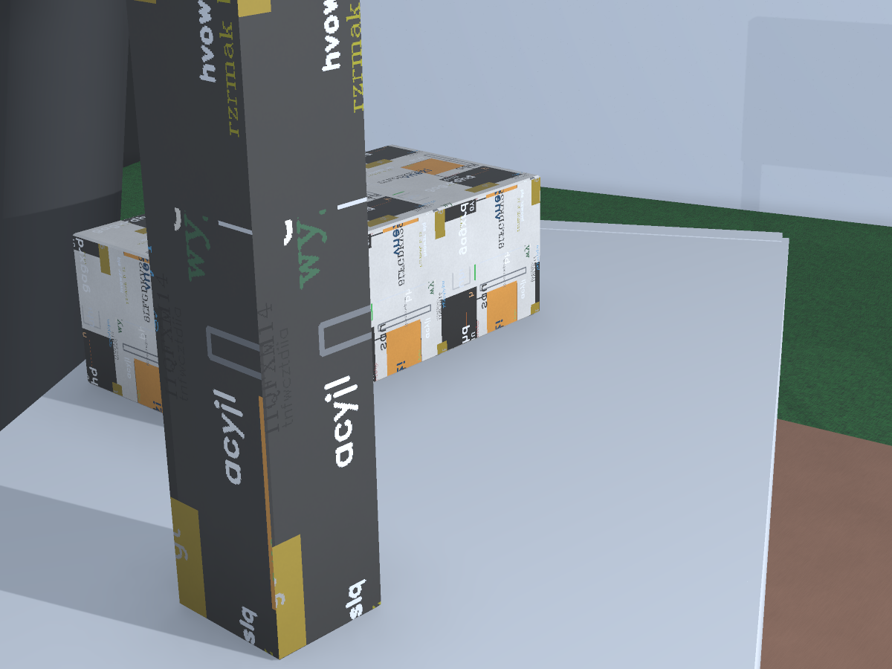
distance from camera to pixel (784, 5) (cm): 400.8
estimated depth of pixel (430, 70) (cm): 452.3
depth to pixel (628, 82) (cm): 426.6
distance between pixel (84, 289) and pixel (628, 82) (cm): 379.4
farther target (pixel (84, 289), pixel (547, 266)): pixel (547, 266)
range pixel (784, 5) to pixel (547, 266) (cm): 347.8
